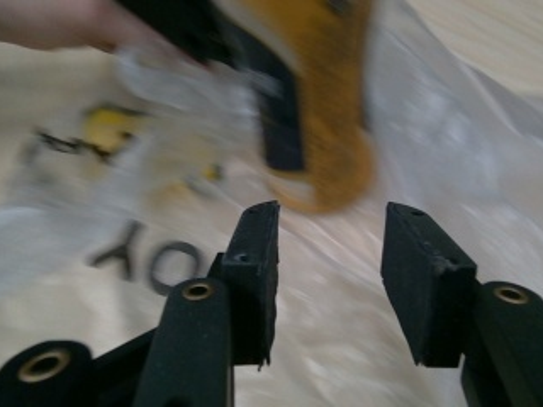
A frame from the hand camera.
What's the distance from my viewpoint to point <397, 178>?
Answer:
19.6 centimetres.
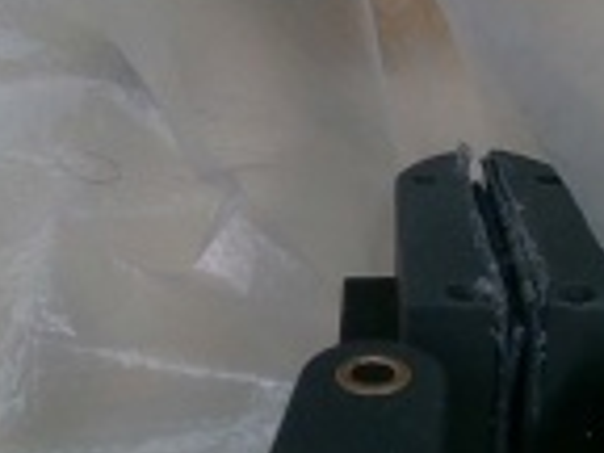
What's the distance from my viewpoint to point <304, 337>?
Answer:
16.2 centimetres.
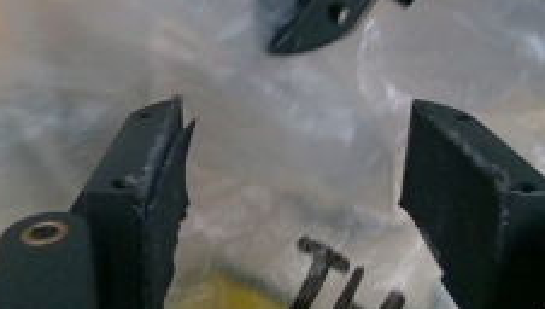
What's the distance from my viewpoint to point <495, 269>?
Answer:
7.7 centimetres.
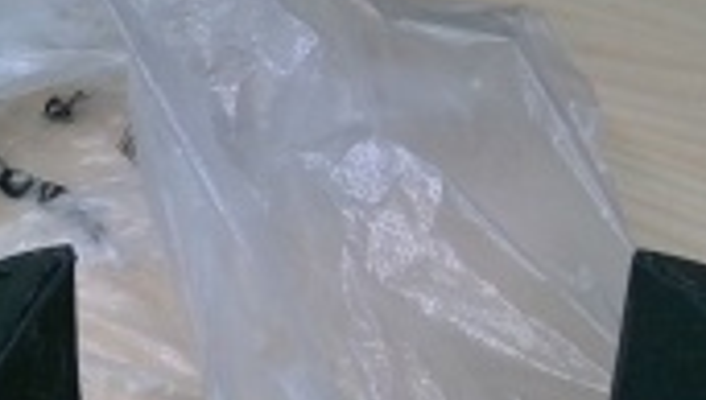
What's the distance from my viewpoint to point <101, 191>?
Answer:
25.4 centimetres.
